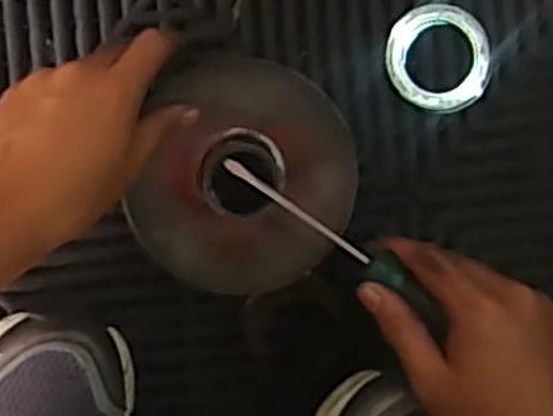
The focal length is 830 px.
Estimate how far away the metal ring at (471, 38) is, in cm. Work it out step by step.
Endpoints: (437, 3), (438, 115)
Physical span ≈ 7.0 cm
Span in the image = √((438 - 437)² + (115 - 3)²) = 112 px
Distance from the camera = focal length × physical span / span in the image = 830 × 7.0 / 112 = 51.9 cm
